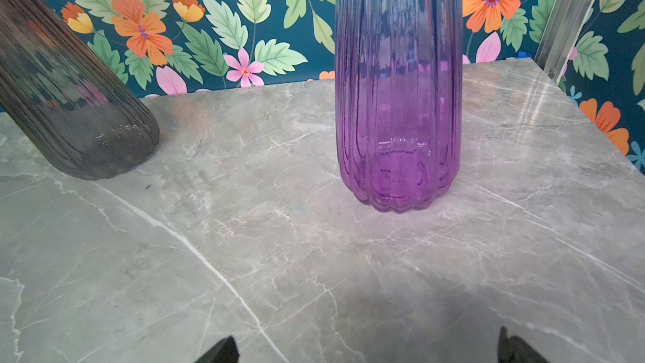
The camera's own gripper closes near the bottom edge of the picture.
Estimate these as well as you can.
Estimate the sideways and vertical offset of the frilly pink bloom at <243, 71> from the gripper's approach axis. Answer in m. It's 0.186 m left and 0.069 m up.
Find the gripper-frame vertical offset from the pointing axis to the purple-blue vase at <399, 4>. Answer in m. Go 0.111 m up.
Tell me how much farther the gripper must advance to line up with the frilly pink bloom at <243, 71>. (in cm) That'd be 38.2 cm.
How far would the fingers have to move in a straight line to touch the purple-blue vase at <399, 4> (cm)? Close to 15.6 cm.
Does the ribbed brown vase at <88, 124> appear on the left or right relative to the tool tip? Confirmed: left.
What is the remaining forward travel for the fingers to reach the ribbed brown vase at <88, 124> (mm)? Something like 202 mm.
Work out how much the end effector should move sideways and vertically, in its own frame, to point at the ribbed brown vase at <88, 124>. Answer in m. Move 0.274 m left and 0.032 m up.
